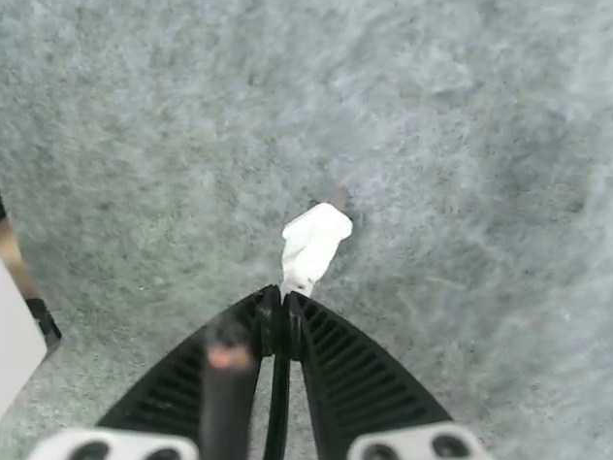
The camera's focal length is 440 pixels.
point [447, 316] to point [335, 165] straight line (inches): 3
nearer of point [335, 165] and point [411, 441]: point [411, 441]
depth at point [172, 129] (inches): 6
